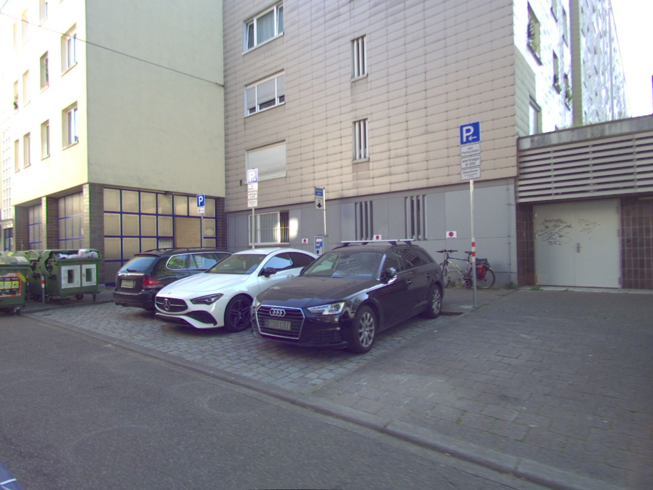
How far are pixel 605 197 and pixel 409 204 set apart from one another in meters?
4.90

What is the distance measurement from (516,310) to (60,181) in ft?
52.3

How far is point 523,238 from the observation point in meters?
11.7

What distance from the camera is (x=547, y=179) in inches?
423

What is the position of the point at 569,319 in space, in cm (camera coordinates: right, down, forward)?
(404, 121, 711)

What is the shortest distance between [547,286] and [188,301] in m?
9.63

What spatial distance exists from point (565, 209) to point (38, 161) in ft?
63.9

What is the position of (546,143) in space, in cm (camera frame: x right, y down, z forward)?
(552, -249, 1068)

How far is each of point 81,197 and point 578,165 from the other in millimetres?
16169

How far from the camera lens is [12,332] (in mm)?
7533

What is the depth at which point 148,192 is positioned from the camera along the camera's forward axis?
51.3 feet

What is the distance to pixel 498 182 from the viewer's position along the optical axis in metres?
11.4

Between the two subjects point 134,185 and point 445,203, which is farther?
point 134,185

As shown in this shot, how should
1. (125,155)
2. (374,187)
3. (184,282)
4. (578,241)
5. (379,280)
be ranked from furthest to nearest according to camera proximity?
(125,155), (374,187), (578,241), (184,282), (379,280)

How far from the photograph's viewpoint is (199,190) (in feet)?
56.5

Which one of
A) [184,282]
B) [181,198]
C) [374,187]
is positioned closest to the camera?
[184,282]

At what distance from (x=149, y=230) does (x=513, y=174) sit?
12784mm

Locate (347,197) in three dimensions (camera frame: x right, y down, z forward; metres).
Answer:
(0.71, -1.59, 14.16)

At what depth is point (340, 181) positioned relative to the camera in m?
14.3

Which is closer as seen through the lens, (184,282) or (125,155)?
(184,282)

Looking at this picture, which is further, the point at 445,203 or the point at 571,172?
the point at 445,203

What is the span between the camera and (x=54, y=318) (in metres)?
9.06

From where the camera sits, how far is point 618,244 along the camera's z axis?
10.6 meters
